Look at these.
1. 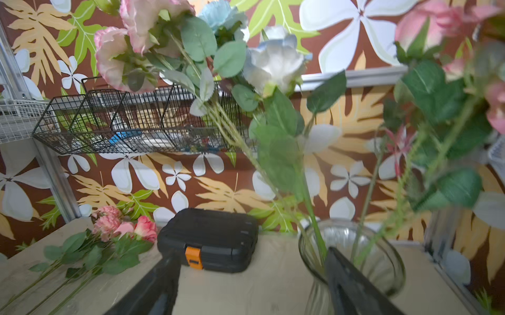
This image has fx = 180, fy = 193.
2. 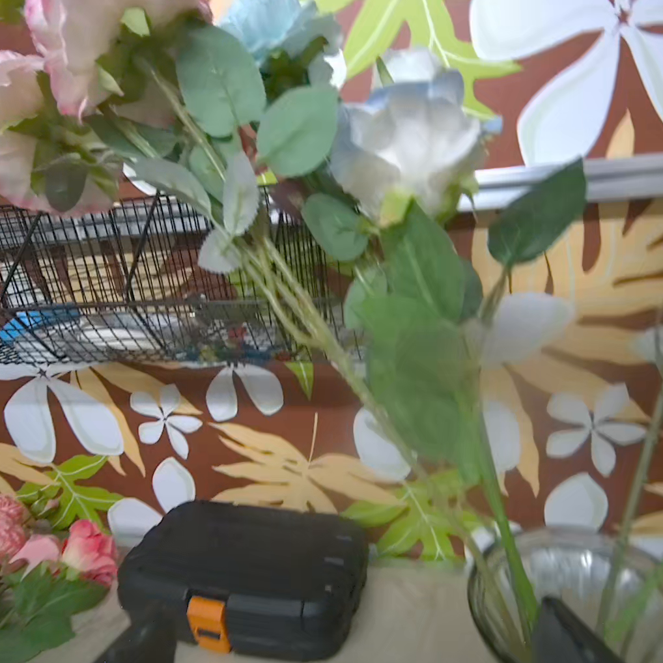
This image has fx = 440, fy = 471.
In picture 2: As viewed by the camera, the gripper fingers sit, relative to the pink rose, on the right.
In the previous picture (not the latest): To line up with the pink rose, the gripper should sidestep left.
